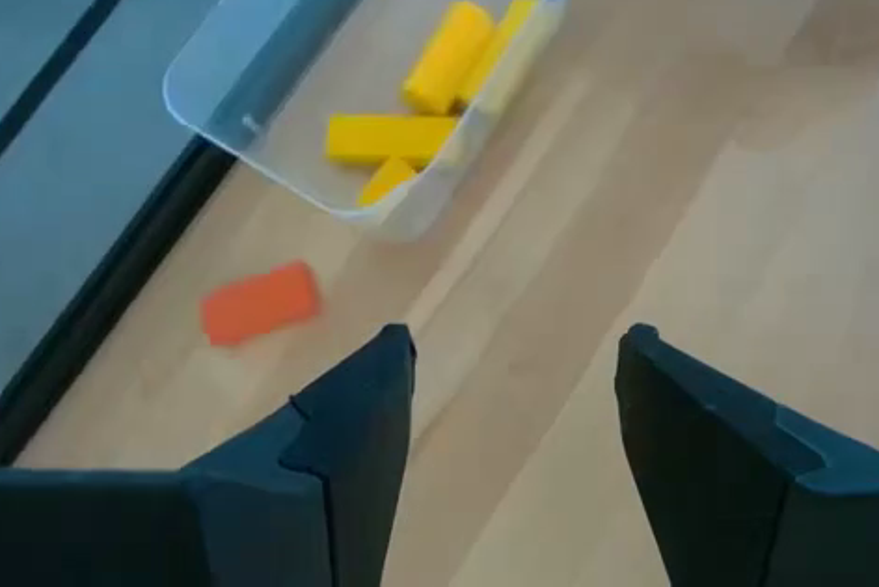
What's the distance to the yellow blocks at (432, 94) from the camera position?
Depth: 329mm.
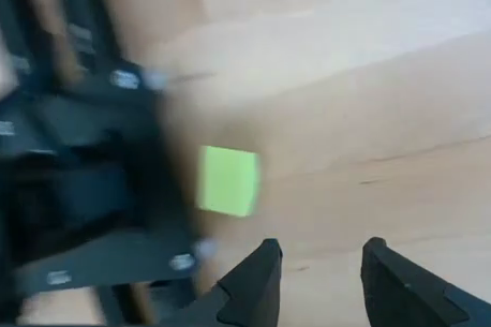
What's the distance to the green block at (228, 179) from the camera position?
Depth: 189mm.
